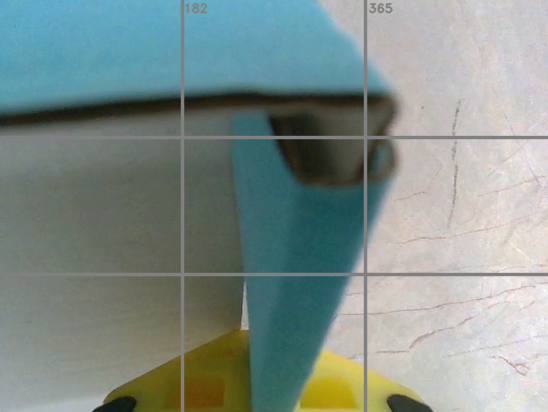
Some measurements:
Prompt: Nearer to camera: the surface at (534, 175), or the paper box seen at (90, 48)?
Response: Comparing the surface at (534, 175) with the paper box seen at (90, 48), the nearer to the camera is the paper box seen at (90, 48).

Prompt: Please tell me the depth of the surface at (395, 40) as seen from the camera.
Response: The depth of the surface at (395, 40) is 13.0 centimeters.

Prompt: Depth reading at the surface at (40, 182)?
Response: By my estimate, the surface at (40, 182) is 11.8 centimeters from the camera.

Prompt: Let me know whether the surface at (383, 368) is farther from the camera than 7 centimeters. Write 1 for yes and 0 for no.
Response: 1

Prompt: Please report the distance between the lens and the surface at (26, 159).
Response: From the viewpoint of this photo, the surface at (26, 159) is 11.6 centimeters away.

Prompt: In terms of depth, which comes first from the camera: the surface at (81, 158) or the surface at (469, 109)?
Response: Comparing how far the surface at (81, 158) and the surface at (469, 109) are from the camera, the nearer is the surface at (81, 158).

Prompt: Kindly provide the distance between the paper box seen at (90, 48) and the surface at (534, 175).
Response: The distance from the paper box seen at (90, 48) to the surface at (534, 175) is 16.5 centimeters.

